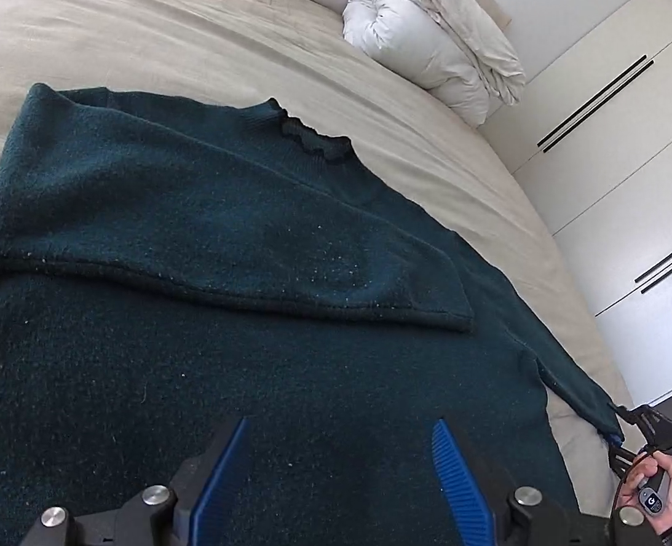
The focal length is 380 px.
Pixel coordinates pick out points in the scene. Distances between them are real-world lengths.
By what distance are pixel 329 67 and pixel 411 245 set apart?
0.514 m

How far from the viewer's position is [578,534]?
0.054m

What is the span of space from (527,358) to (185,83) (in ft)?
1.441

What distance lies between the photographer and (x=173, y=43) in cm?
34.6

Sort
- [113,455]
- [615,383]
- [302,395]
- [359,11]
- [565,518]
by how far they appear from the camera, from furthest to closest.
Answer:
1. [359,11]
2. [615,383]
3. [302,395]
4. [113,455]
5. [565,518]

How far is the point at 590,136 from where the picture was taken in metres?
1.654

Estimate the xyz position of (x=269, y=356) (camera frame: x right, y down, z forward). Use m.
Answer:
(-0.033, 0.040, 0.179)

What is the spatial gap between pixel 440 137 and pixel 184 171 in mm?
744

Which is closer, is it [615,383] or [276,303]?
[276,303]

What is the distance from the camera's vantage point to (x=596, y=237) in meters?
1.551

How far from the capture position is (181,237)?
0.593 feet

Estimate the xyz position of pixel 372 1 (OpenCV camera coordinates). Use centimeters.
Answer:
(13.0, -104.2, 116.1)

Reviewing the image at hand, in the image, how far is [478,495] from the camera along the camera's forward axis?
2.73 inches

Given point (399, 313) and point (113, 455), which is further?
point (399, 313)

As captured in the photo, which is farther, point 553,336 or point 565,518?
point 553,336

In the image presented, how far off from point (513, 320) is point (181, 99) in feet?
1.385

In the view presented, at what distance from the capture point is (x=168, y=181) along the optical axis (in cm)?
20.0

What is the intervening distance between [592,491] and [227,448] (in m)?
0.485

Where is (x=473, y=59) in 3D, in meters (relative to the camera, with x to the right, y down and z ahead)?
(0.465, -0.758, 1.107)

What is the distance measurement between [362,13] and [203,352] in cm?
144.4

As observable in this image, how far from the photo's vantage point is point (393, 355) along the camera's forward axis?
0.238 m

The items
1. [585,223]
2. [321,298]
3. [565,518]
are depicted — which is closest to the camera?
[565,518]

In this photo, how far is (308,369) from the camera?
7.42 inches
